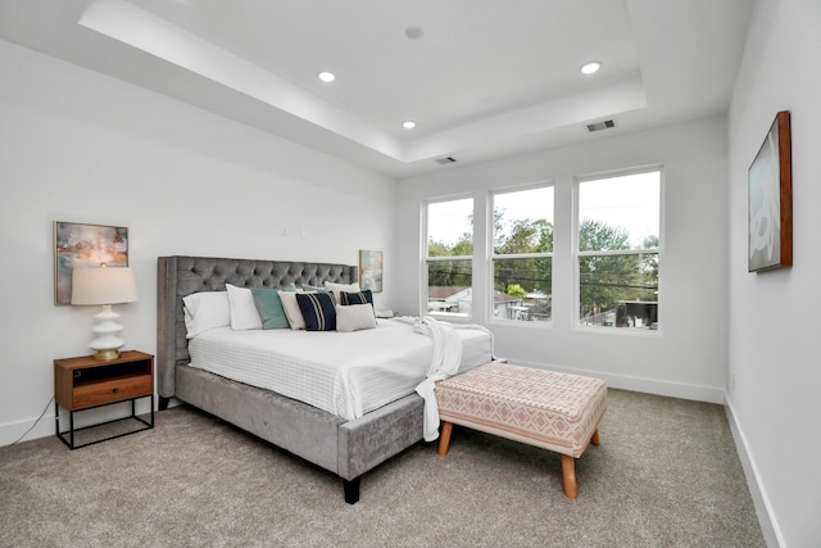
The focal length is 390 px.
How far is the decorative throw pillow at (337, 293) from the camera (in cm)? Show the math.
Endpoints: (324, 288), (360, 290)
Physical size ≈ 37.6 cm
Size in the image = √((360 − 324)² + (290 − 288)²) = 36 px
Distance = focal length × physical size ÷ size in the image = 390 × 37.6 ÷ 36 = 407.3 cm
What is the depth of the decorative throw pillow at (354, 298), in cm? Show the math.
Endpoints: (339, 297), (373, 297)
Physical size ≈ 31.5 cm
Size in the image = 373 − 339 = 34 px
Distance = focal length × physical size ÷ size in the image = 390 × 31.5 ÷ 34 = 361.3 cm
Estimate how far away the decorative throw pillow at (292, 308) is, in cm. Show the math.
Endpoints: (286, 290), (300, 329)
Physical size ≈ 36.0 cm
Size in the image = √((300 − 286)² + (329 − 290)²) = 41 px
Distance = focal length × physical size ÷ size in the image = 390 × 36.0 ÷ 41 = 342.4 cm
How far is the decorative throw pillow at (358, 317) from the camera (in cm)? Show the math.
Endpoints: (336, 317), (375, 317)
Physical size ≈ 34.4 cm
Size in the image = 375 − 336 = 39 px
Distance = focal length × physical size ÷ size in the image = 390 × 34.4 ÷ 39 = 344.0 cm
